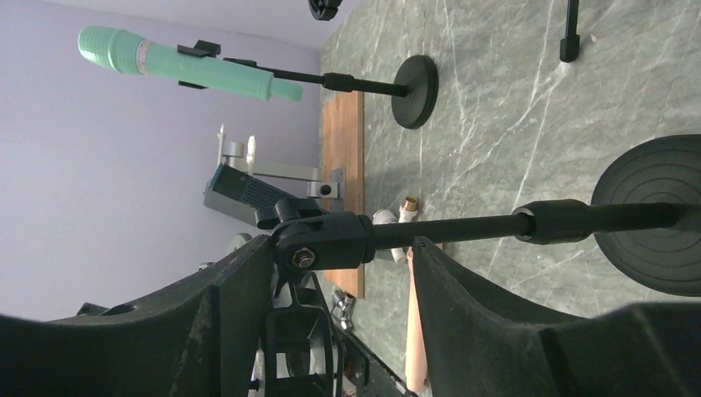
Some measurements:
Prompt: Tell me how far into the scene the spot at pixel column 358, row 309 sits, measured from the camera. Answer in mm. Return JSON.
Response: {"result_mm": 746}

Prompt: How much distance separates the camera from the spot at pixel column 431, row 210 in mm? Return JSON.
Response: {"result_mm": 517}

Prompt: whats closer to the camera the spot at pixel column 422, row 254 or the spot at pixel column 568, row 203
Return JSON.
Response: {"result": "spot at pixel column 422, row 254"}

Prompt: Would you say the spot at pixel column 357, row 105 or the spot at pixel column 450, row 287 is farther from the camera? Return JSON.
Response: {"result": "spot at pixel column 357, row 105"}

Prompt: What's the distance between the spot at pixel column 568, row 203 and the spot at pixel column 357, row 105 in mm? Return JSON.
Response: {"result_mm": 578}

Prompt: So how far away from us is the spot at pixel column 224, row 289 in this picture in mm? Return JSON.
Response: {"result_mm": 91}

